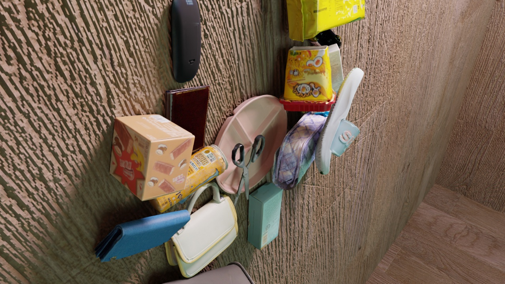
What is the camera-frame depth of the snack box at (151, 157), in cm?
54.2
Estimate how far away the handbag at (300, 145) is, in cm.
87.5
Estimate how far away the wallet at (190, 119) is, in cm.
62.4
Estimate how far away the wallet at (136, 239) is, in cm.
61.0
